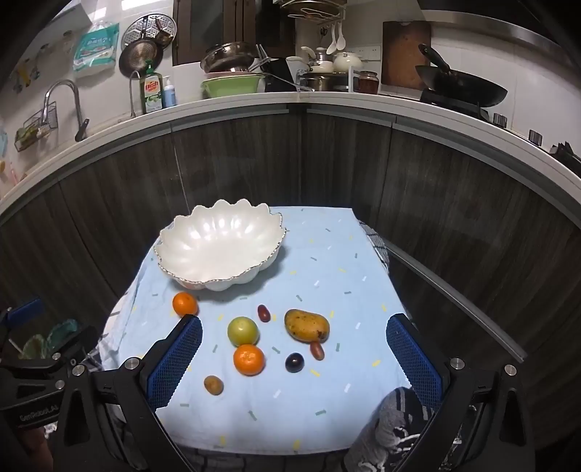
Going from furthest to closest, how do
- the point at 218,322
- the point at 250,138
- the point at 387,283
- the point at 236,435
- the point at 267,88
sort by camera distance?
1. the point at 267,88
2. the point at 250,138
3. the point at 387,283
4. the point at 218,322
5. the point at 236,435

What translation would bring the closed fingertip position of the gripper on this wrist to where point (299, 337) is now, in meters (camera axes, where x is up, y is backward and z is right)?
(-0.094, -0.187, 0.008)

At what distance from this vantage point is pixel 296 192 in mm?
890

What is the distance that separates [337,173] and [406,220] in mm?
271

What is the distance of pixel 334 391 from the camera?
25.9 centimetres

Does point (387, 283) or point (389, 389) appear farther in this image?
point (387, 283)

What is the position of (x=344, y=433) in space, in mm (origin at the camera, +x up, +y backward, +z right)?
(-234, -209, 64)

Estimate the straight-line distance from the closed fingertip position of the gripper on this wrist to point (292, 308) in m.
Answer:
0.236

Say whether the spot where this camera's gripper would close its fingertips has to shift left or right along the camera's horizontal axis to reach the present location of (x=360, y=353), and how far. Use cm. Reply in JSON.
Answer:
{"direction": "right", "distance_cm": 10.0}

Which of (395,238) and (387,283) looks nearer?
(387,283)

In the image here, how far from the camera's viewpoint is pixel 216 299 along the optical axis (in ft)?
1.296

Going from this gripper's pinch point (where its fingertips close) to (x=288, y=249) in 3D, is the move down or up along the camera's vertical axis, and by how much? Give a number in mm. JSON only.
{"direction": "up", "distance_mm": 37}

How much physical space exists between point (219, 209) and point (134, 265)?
413 millimetres

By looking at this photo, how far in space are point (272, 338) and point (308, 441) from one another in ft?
0.565

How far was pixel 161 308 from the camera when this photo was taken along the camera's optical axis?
36.9 centimetres

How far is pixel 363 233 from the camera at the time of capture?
0.537 metres

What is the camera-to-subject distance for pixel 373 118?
0.472 m

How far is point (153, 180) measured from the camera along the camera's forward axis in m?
0.550

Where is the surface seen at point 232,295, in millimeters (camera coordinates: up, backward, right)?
(-85, -405, -116)

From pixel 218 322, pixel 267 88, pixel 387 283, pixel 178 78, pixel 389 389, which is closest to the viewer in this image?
pixel 389 389

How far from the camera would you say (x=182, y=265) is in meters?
0.447

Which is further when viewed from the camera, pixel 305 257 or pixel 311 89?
pixel 311 89

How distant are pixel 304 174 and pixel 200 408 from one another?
2.643 feet

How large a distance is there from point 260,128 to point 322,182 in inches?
11.24

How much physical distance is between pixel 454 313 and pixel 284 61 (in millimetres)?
1337

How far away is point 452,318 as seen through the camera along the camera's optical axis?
1.533 feet

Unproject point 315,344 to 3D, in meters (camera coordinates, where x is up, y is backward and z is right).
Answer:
(-0.140, -0.312, 0.033)
